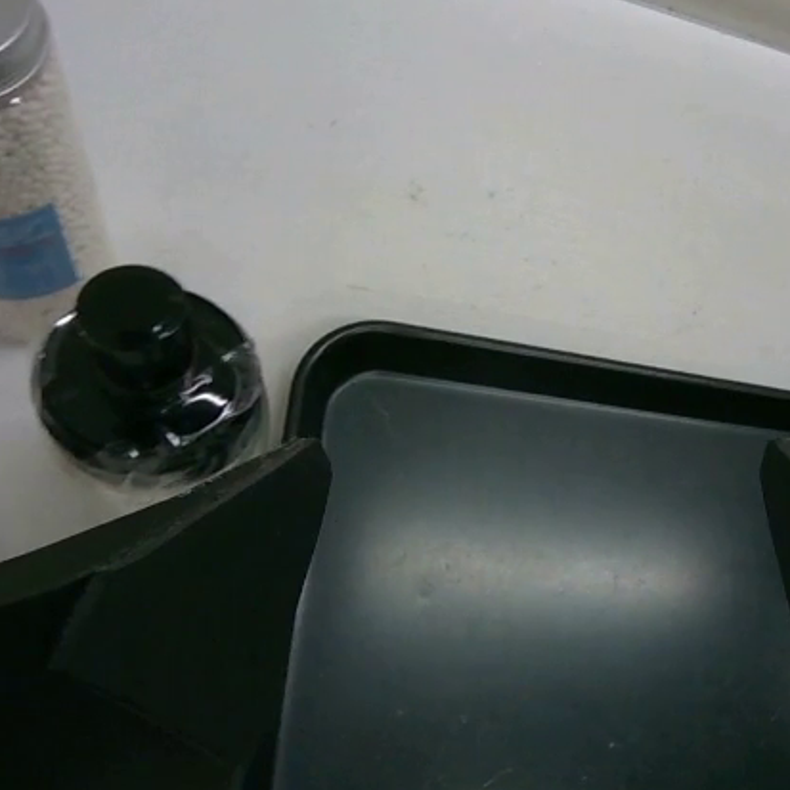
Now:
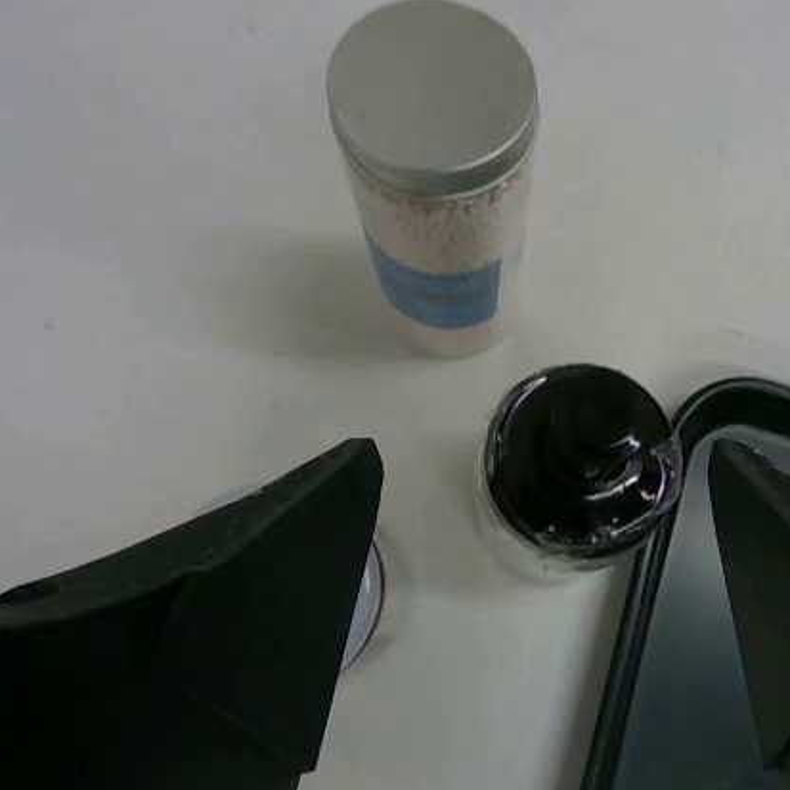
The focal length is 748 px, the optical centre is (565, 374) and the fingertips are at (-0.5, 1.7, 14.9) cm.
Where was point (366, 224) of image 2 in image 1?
out of view
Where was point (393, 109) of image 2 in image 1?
out of view
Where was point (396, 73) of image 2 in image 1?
out of view
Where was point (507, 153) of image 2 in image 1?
[0, 61]
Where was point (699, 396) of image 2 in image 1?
[323, 342]
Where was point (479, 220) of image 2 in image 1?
out of view
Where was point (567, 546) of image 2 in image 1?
[134, 461]
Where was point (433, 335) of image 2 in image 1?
[8, 312]
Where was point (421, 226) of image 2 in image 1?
out of view
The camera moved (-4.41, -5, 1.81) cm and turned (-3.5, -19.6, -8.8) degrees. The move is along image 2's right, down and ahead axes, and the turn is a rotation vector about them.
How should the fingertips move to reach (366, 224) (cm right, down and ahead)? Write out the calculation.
In image 1: out of view, so can't triangulate
Depth ≈ 24.2 cm
Right of the camera = (x - centre x) * depth / focal length = (366 - 565) * 24.2 / 748 = -6.4 cm
Down from the camera = (y - centre y) * depth / focal length = (224 - 374) * 24.2 / 748 = -4.9 cm
Offset = (right, down, depth) - fingertips = (-6.4, -4.9, 24.2) - (-0.5, 1.7, 14.9) = (-5.9, -6.6, 9.3) cm
Between the fingers? no
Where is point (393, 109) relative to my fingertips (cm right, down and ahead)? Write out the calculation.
In image 1: out of view, so can't triangulate
Depth ≈ 20.1 cm
Right of the camera = (x - centre x) * depth / focal length = (393 - 565) * 20.1 / 748 = -4.6 cm
Down from the camera = (y - centre y) * depth / focal length = (109 - 374) * 20.1 / 748 = -7.1 cm
Offset = (right, down, depth) - fingertips = (-4.6, -7.1, 20.1) - (-0.5, 1.7, 14.9) = (-4.1, -8.8, 5.2) cm
Between the fingers? no
